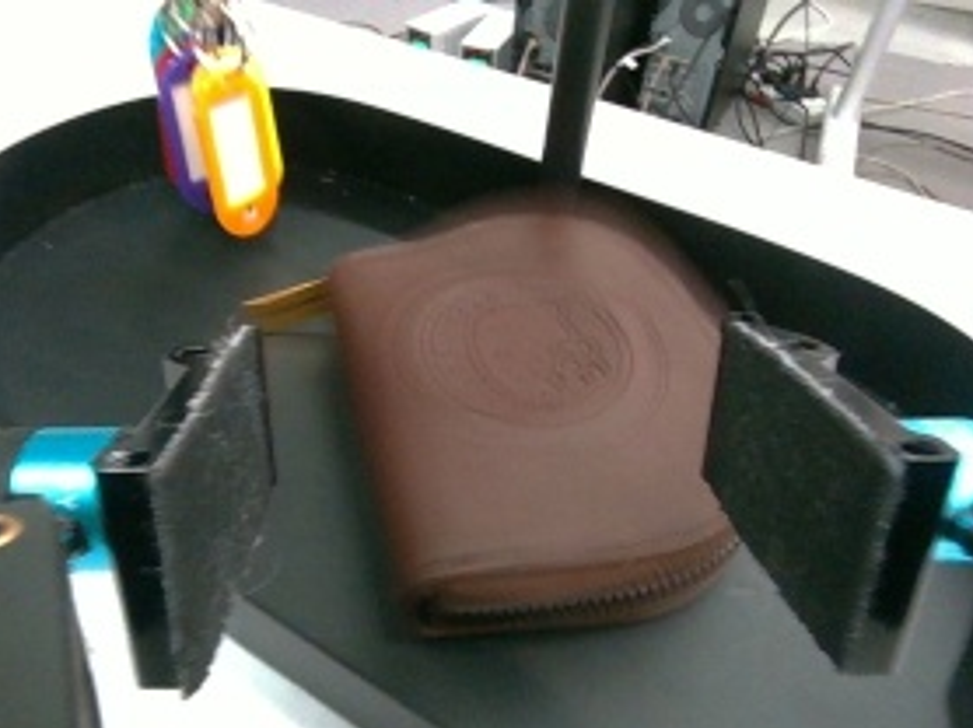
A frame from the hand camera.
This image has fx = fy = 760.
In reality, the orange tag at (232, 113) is 0.020 m wide.
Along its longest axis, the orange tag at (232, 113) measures 0.050 m.
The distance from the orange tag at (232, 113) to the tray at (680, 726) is 0.183 m.
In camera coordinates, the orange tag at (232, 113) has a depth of 0.204 m.
